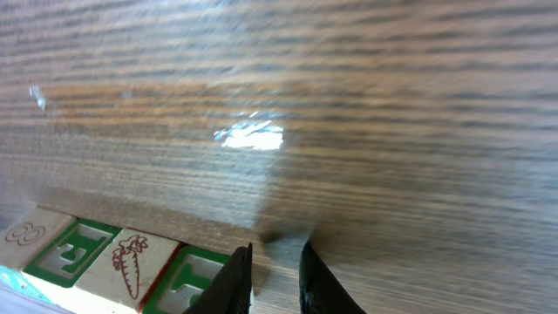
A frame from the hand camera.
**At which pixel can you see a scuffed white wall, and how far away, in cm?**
There isn't a scuffed white wall in this view.

**Find a carrot-faced cube and give the pixel.**
(131, 261)

**Along the viewing direction, how far away is the surface at (286, 298) in cm? Tell me briefly.**
Roughly 11.9cm from the viewpoint.

**Find a green-framed cube. Give the pixel, then the depth in cm.**
(193, 281), 10.2cm

